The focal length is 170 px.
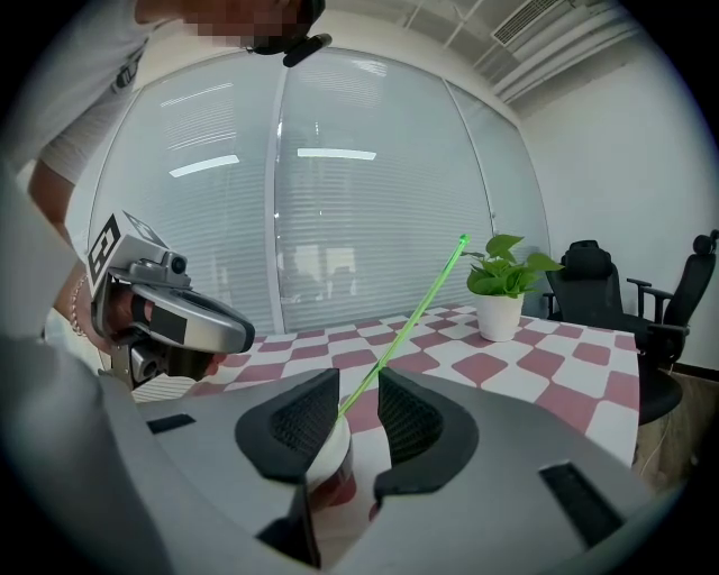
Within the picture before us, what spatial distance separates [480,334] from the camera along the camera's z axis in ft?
1.090

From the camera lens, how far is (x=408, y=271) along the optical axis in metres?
0.651

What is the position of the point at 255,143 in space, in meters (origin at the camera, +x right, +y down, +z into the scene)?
(-0.399, -0.540, 0.473)

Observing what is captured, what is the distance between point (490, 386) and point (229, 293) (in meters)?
0.700

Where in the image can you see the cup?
[334,449]

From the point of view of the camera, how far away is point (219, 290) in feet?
1.577

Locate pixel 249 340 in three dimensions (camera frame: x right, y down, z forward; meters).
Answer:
(-0.085, 0.044, 0.114)

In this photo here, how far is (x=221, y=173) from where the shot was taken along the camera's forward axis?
1.481 feet

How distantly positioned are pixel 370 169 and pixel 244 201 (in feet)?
1.599

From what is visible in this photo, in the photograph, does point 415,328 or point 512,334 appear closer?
point 512,334

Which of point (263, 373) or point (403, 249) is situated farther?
point (403, 249)

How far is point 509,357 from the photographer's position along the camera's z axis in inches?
8.47

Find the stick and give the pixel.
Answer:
(416, 315)

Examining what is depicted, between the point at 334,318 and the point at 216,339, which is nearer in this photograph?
the point at 216,339

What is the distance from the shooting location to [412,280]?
0.657 meters

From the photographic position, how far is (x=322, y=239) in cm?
56.4

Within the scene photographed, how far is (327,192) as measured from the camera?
560 mm

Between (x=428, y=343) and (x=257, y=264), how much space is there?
0.555m

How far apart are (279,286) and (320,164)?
0.473m
